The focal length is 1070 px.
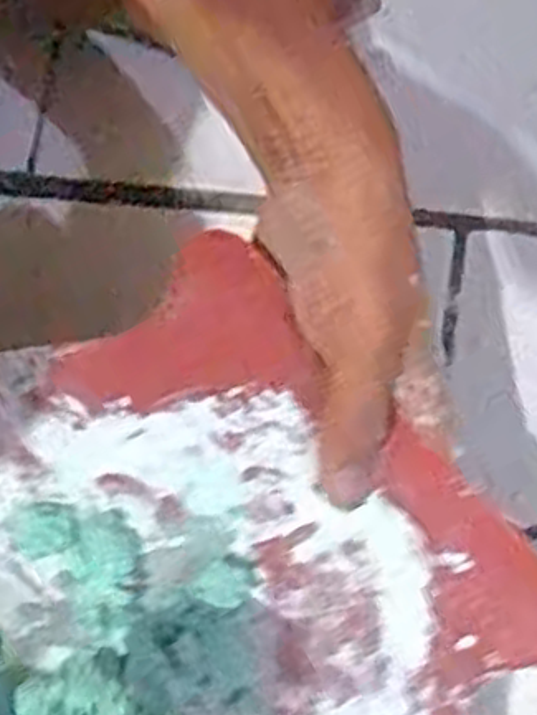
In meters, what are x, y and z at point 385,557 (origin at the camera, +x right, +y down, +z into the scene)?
(0.038, 0.065, 0.346)

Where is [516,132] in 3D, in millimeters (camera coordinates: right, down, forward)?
(113, -100, 523)

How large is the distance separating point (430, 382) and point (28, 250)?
227mm

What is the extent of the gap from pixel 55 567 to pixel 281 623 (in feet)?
0.25

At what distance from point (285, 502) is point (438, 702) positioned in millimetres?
82

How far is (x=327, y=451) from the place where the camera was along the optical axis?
13.95 inches

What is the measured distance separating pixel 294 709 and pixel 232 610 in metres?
0.04

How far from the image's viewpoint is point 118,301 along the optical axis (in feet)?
1.65

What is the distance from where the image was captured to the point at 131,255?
50.4 centimetres

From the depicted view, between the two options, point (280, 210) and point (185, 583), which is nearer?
point (185, 583)

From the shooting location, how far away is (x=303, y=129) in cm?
36.3

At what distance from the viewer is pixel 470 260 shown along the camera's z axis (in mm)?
500

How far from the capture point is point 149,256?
0.50 m

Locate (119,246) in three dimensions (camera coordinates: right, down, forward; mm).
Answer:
(-68, -49, 503)

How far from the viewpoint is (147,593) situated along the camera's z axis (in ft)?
1.10

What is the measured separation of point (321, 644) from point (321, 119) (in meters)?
0.17

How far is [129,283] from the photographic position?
1.652 feet

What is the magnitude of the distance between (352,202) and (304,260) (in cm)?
2.3

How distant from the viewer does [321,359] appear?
0.36 metres
